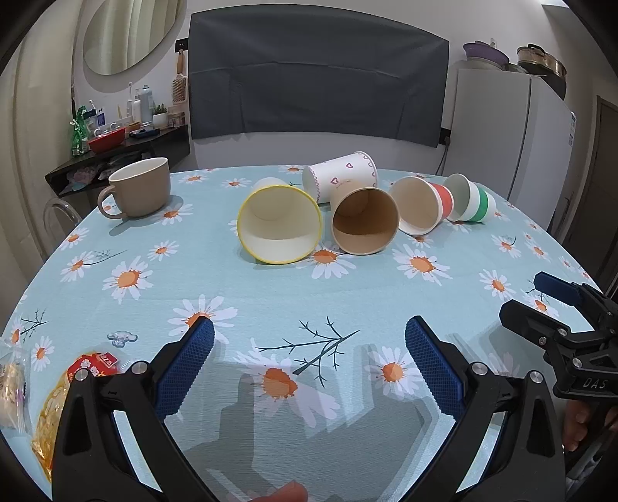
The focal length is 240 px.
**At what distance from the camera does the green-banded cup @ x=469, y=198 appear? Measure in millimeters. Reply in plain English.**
I'd say 282 mm.

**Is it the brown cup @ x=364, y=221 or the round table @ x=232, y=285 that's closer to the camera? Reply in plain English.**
Looks like the round table.

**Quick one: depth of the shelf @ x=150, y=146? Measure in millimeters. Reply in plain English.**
Its depth is about 584 mm.

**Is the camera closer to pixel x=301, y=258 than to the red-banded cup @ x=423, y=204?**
Yes.

